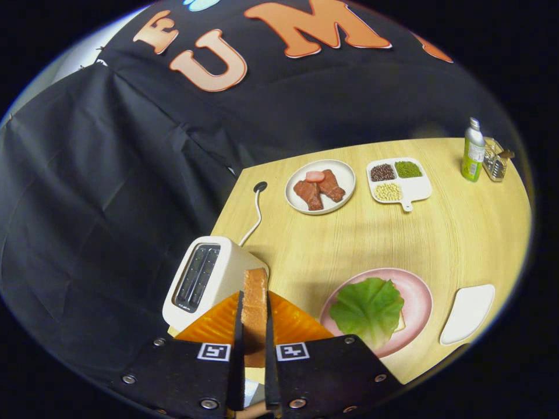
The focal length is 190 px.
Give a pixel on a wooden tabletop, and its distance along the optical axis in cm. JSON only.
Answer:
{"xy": [360, 244], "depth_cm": 37.2}

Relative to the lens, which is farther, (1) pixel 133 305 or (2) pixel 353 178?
(1) pixel 133 305

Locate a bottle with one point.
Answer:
[473,150]

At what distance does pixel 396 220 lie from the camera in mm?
363

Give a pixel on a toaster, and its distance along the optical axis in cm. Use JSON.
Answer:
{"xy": [206, 279], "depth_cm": 27.6}

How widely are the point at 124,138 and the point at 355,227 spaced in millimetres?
1065

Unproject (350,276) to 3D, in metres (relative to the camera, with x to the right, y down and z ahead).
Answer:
(0.142, 0.147, 0.335)

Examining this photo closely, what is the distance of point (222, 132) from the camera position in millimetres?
886

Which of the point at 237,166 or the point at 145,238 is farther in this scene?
the point at 237,166

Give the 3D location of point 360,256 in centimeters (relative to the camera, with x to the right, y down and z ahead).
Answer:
(16.8, 10.6, 35.4)

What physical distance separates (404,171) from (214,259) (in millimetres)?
502

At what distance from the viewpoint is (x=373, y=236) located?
36.9 cm

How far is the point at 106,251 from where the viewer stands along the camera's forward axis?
570mm

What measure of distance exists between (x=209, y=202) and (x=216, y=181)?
0.463 feet

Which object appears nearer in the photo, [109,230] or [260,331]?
[260,331]

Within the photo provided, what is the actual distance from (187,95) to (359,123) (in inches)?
29.75

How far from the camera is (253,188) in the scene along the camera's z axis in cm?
68.9

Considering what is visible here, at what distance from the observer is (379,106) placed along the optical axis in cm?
47.1

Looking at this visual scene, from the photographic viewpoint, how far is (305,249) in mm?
425

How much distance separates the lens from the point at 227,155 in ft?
3.247
